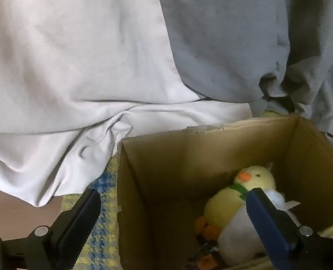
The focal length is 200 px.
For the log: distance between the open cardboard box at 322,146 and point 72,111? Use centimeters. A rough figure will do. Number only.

38

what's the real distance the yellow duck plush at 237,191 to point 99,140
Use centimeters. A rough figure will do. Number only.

27

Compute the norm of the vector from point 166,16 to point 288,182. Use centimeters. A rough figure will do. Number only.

34

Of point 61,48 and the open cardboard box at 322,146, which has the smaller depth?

open cardboard box at 322,146

